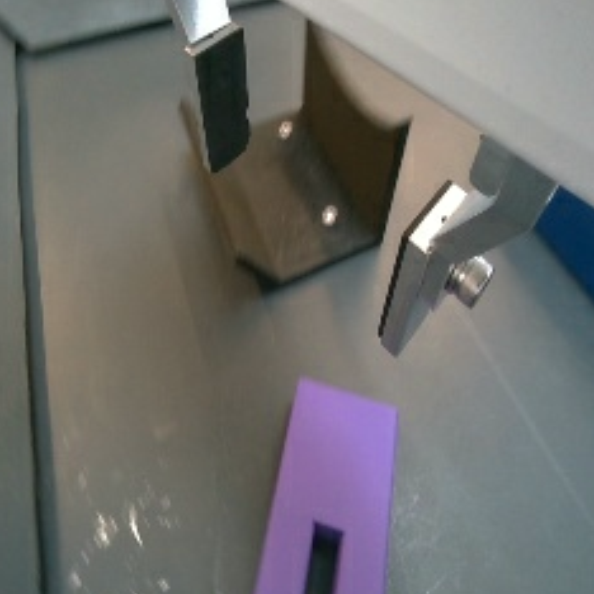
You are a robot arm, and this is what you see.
Depth-wise, which is further back, point (569, 478) or point (52, 265)? point (52, 265)
What is the Euclidean distance between point (52, 265) and point (148, 409)? 10.9 centimetres
At what distance from the camera does point (445, 265) appear? 11.0 centimetres
For point (552, 338) and point (349, 569), which is farther from the camera? point (552, 338)
Camera-to-point (148, 409) range? 21.3 centimetres
